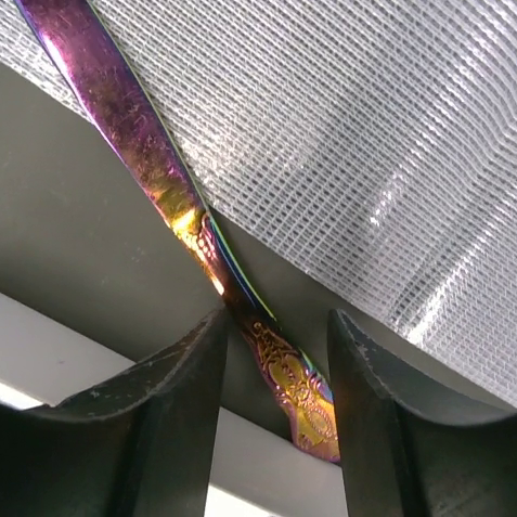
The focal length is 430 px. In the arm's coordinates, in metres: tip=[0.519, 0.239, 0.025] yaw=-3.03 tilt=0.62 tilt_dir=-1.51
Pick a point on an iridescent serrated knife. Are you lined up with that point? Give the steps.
Iridescent serrated knife: at (65, 24)
Where the gripper would land, going straight down: (275, 317)
Error right in the image ≈ -0.061 m
Error up in the image ≈ 0.091 m
Image right, in the arm's axes = (cos(yaw), sin(yaw)) = (cos(-3.03), sin(-3.03)) = (-0.994, -0.111)
Image up, in the arm's axes = (-sin(yaw), cos(yaw)) = (0.111, -0.994)
Move = error right · image right + error up · image up = -0.061 · (-0.994, -0.111) + 0.091 · (0.111, -0.994) = (0.071, -0.084) m
New position = tip + move = (0.519, 0.239) + (0.071, -0.084) = (0.590, 0.155) m
Distance to move = √(0.071² + (-0.084)²) = 0.110 m
Lined up (within 0.02 m)? 0.110 ≥ 0.02, so no
